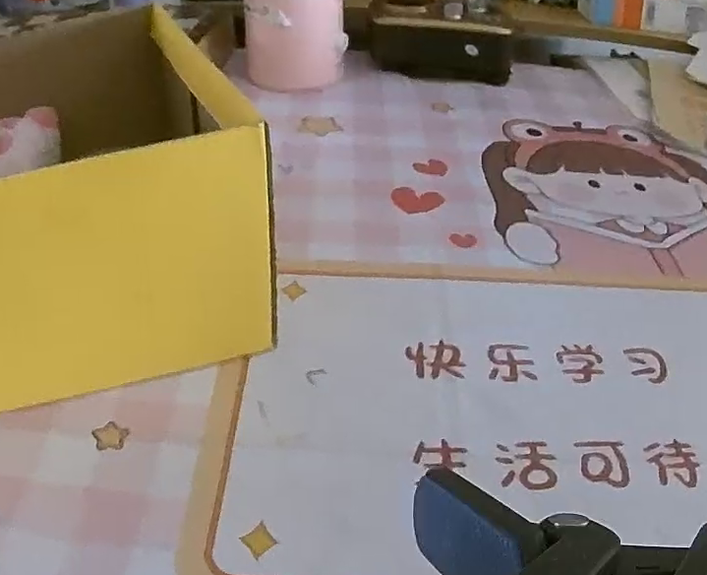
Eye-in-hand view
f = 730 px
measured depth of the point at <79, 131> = 17.6 inches
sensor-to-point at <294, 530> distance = 10.6 inches
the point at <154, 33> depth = 16.7 inches
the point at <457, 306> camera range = 15.2 inches
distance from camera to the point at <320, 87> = 24.2 inches
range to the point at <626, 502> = 11.3 inches
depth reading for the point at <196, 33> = 23.6 inches
